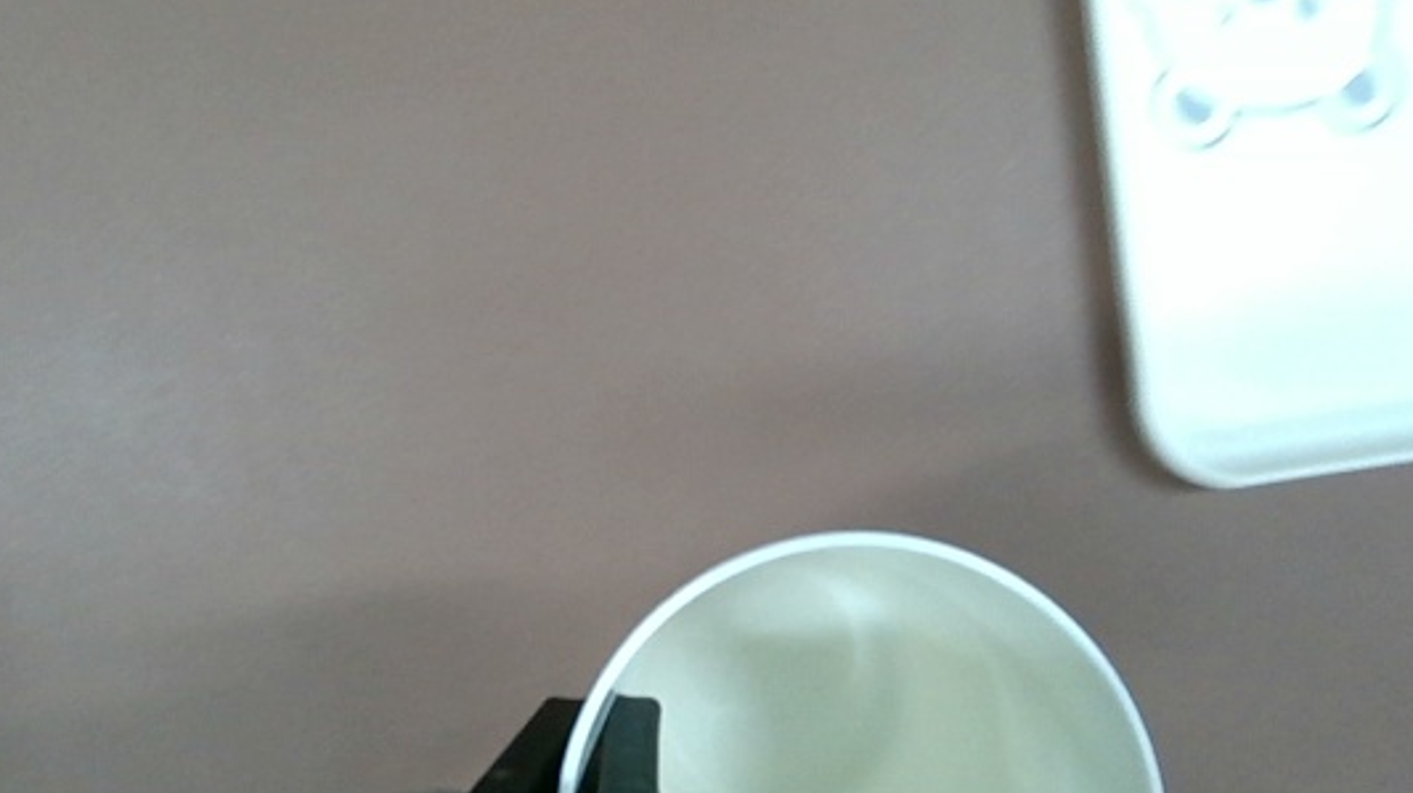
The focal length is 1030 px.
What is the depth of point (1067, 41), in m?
0.35
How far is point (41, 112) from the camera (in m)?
0.33
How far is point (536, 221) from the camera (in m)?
0.34
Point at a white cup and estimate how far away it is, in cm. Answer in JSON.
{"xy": [886, 690], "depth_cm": 20.2}
